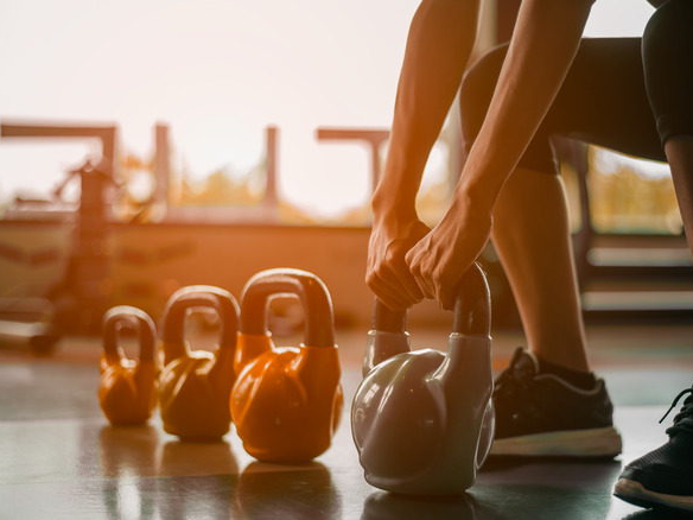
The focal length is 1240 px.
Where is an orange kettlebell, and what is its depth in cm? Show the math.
Location: (287, 375)
Endpoints: (287, 268), (287, 461)
Apparent size = 461 - 268 = 193 px
Actual size: about 26.9 cm
Distance from the camera = focal length * actual size / apparent size = 1240 * 26.9 / 193 = 172.8 cm
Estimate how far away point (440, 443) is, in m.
1.482
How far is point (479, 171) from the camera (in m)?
1.500
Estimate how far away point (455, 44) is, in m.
1.700
